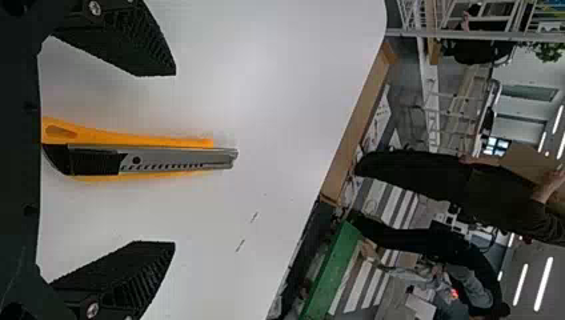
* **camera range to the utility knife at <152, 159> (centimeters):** 20.4
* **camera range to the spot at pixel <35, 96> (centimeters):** 10.5
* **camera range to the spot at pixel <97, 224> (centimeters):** 20.3
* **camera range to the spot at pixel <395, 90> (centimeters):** 296.4
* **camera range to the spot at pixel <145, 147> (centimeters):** 20.1
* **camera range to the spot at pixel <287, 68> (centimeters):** 32.2
